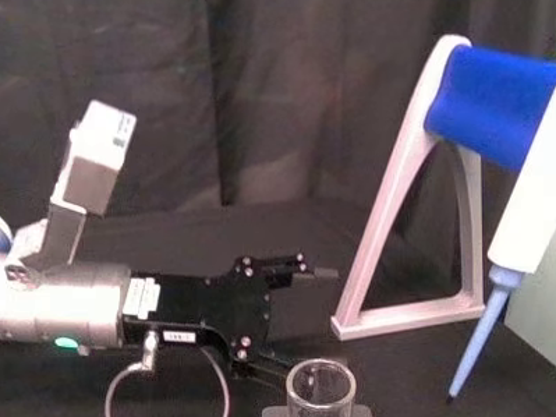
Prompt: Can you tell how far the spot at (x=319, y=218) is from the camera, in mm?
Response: around 788mm

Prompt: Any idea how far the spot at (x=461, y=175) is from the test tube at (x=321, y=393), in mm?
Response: around 396mm

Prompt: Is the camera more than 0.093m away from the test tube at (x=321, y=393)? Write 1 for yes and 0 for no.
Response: 1

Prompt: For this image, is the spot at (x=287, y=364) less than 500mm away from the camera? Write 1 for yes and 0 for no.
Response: 1

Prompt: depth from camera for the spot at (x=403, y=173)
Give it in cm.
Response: around 47.3cm

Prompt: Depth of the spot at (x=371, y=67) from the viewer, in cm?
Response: around 79.1cm

